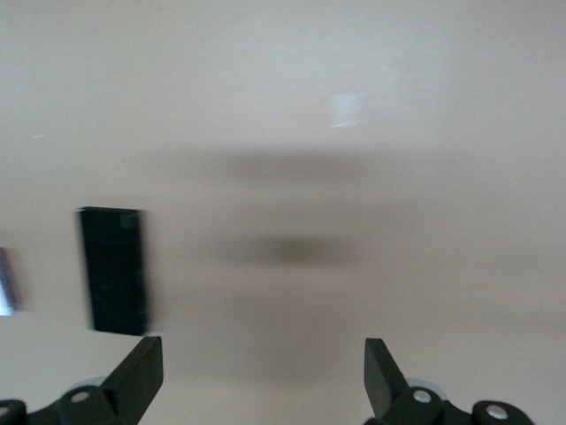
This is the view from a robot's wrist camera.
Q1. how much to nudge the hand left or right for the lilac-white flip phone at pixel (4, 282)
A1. Measured sideways from the fingers, the position of the lilac-white flip phone at pixel (4, 282) is 13.3 in left.

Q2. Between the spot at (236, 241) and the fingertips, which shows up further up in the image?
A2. The spot at (236, 241) is further up in the image.

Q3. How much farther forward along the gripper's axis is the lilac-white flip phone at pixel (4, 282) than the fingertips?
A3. Depth-wise, along the approach, the lilac-white flip phone at pixel (4, 282) lies in front of the fingers by 9.9 in.

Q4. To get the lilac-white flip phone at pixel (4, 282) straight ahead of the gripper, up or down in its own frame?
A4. In the gripper's own frame, the vertical direction toward the lilac-white flip phone at pixel (4, 282) is down.

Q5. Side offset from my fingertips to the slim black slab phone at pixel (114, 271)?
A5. Lining my fingers up with the slim black slab phone at pixel (114, 271) takes a sideways move of 7.6 in left.

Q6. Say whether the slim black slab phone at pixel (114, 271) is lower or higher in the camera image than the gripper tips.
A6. In the camera image, the slim black slab phone at pixel (114, 271) appears higher than the gripper tips.

